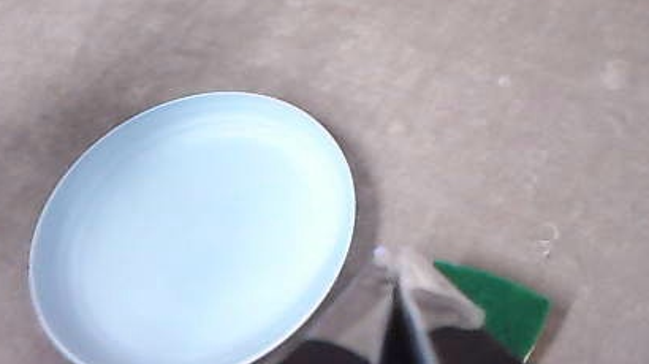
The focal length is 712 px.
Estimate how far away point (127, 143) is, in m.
0.485
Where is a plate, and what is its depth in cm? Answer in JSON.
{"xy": [197, 234], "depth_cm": 45.3}
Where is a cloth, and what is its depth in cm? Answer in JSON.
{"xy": [496, 315], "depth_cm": 37.5}
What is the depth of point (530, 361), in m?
0.394
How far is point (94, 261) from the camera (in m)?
0.446
